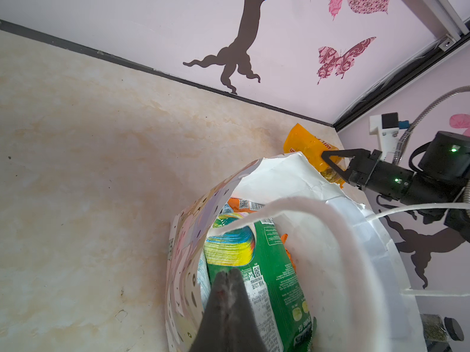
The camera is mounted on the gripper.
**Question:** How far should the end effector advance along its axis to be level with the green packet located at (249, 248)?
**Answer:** approx. 0.094 m

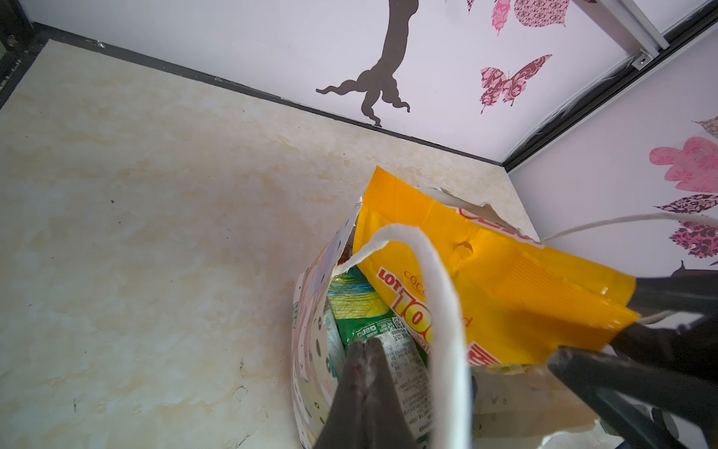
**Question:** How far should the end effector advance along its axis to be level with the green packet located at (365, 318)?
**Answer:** approx. 0.083 m

